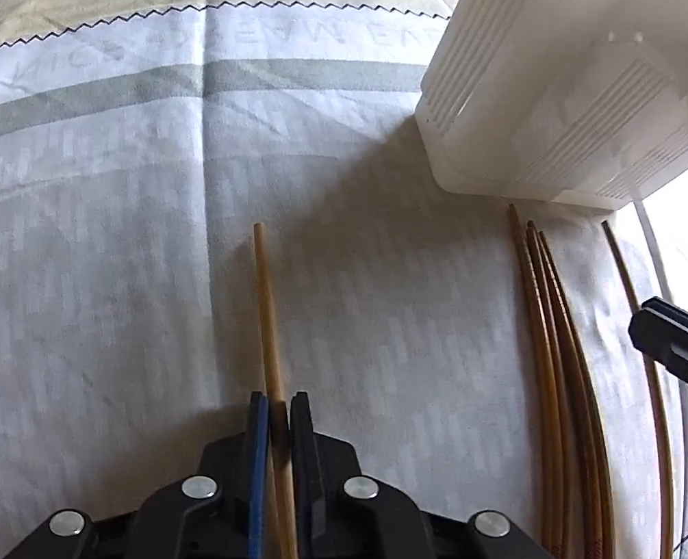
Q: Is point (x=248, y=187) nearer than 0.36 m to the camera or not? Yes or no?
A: Yes.
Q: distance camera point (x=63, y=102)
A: About 0.148 m.
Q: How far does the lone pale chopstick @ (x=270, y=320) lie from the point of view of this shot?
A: About 0.137 m.
